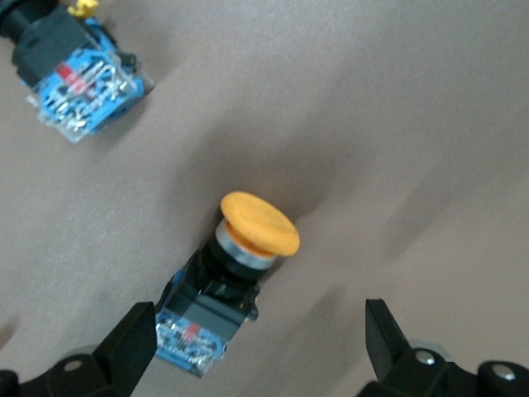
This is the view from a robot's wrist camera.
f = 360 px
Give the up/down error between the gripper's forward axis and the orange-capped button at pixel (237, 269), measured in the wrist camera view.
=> 0.024 meters up
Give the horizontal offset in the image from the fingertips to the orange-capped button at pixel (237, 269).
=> 0.008 meters to the left
